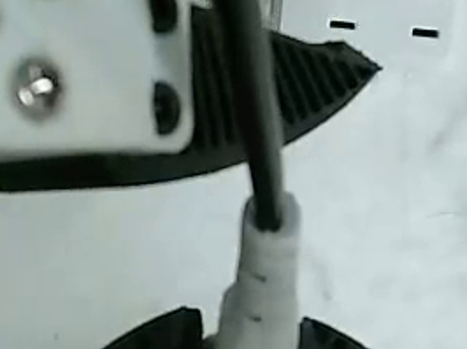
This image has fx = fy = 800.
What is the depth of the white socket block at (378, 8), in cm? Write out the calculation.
True size ~ 5.0 cm
Opposite edges: (275, 2), (455, 13)
Apparent size = sqrt((455 - 275)**2 + (13 - 2)**2) = 180 px
Depth = focal length * true size / apparent size = 800 * 5.0 / 180 = 22.2 cm
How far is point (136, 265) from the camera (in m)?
0.240
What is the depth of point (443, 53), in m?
0.220
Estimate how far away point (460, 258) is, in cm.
23.5
